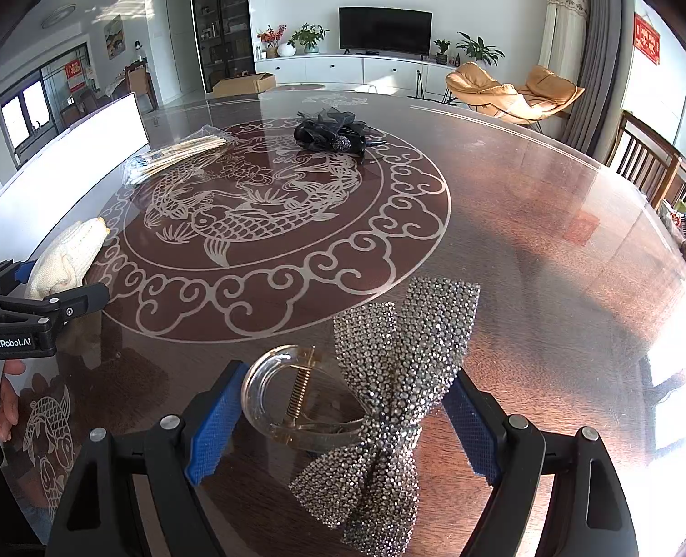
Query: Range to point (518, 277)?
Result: 0.152 metres
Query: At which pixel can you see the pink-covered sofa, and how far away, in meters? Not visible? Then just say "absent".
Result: absent
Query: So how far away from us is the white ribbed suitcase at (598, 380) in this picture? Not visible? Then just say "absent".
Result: absent
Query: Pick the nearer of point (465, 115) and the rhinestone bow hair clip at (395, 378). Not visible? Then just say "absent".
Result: the rhinestone bow hair clip at (395, 378)
